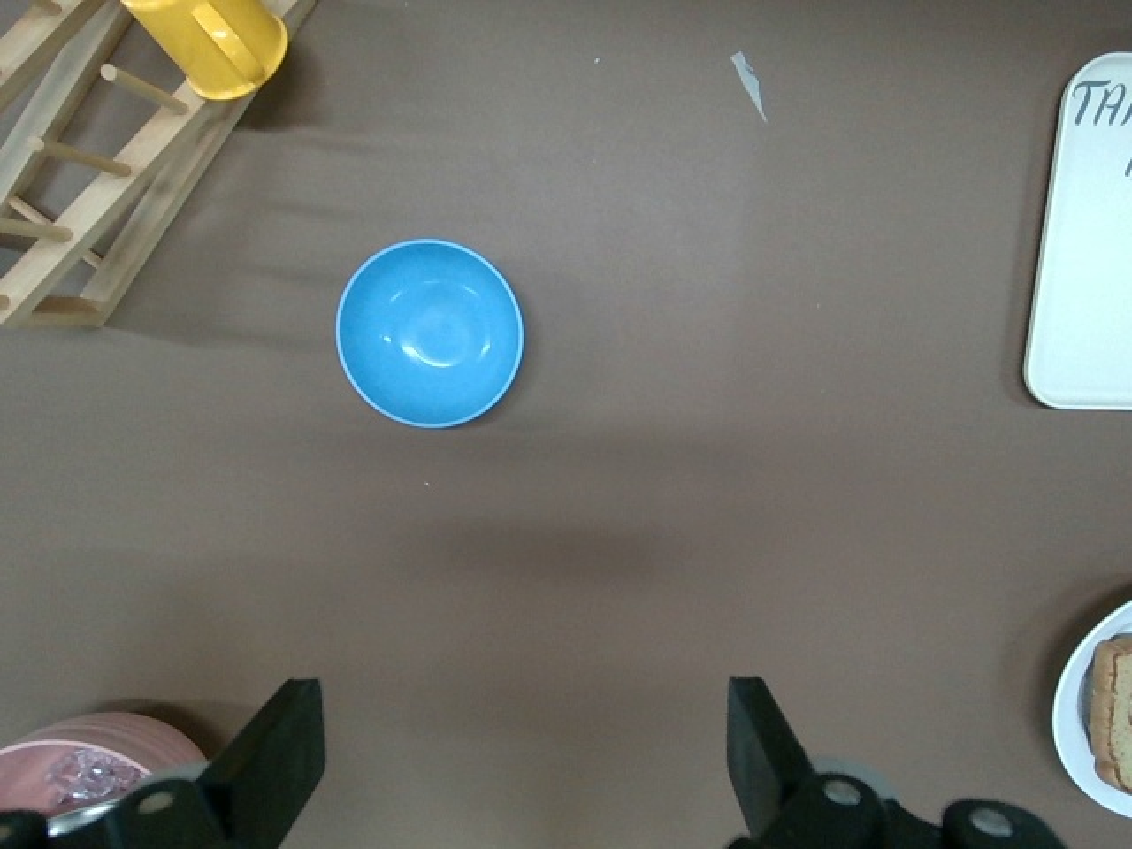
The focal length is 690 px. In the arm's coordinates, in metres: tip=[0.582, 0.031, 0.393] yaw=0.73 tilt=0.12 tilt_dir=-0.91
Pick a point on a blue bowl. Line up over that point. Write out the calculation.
Blue bowl: pixel (428, 335)
Spot straight below the gripper: (562, 407)
Error right in the image: about -0.102 m
Error up in the image: about 0.060 m
Image right, in the arm's axes = (cos(yaw), sin(yaw)) = (cos(0.73), sin(0.73)) = (0.745, 0.667)
Image up, in the arm's axes = (-sin(yaw), cos(yaw)) = (-0.667, 0.745)
Move = error right * image right + error up * image up = -0.102 * (0.745, 0.667) + 0.060 * (-0.667, 0.745) = (-0.116, -0.023) m
Goal = tip + move = (0.582, 0.031) + (-0.116, -0.023) = (0.466, 0.008) m
Length of the move = sqrt((-0.116)^2 + (-0.023)^2) = 0.118 m
Lined up already (within 0.02 m)? 0.118 >= 0.02, so no
